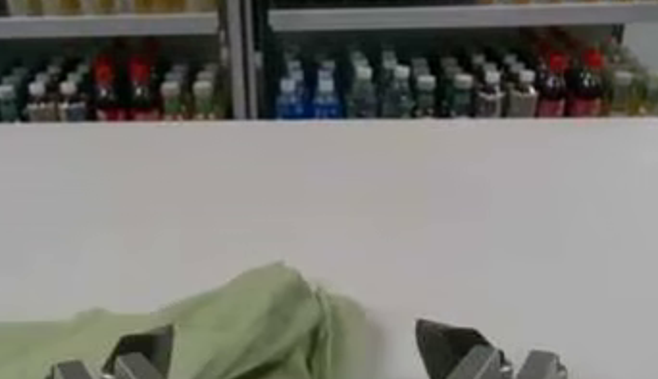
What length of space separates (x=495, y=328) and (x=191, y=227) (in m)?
0.20

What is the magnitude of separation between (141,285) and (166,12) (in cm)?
104.9

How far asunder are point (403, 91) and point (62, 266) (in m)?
1.07

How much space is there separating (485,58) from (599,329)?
1.31m

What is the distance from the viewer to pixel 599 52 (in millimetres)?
1411

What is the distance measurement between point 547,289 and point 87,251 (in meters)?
0.27

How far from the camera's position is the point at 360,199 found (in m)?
0.44

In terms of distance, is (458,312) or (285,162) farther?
(285,162)

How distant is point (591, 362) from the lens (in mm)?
299

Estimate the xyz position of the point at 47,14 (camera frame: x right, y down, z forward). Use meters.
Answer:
(-0.560, -0.345, 1.278)

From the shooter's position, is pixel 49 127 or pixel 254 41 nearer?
pixel 49 127

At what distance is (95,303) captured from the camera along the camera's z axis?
0.33m

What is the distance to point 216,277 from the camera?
35.8 cm

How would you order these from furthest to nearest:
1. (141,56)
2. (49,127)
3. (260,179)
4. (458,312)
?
(141,56) → (49,127) → (260,179) → (458,312)

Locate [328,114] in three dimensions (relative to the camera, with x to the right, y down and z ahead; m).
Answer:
(-0.003, -0.155, 1.365)

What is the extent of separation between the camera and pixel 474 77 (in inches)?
56.22

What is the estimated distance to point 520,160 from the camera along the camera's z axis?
19.68 inches

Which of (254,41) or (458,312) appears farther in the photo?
(254,41)

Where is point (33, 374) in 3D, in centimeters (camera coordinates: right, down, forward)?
(-12.7, 7.9, 26.3)

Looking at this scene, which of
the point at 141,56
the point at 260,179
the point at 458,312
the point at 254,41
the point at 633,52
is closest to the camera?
the point at 458,312

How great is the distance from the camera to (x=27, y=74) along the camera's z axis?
4.755 feet

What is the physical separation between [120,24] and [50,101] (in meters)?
0.24

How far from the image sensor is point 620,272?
366 millimetres
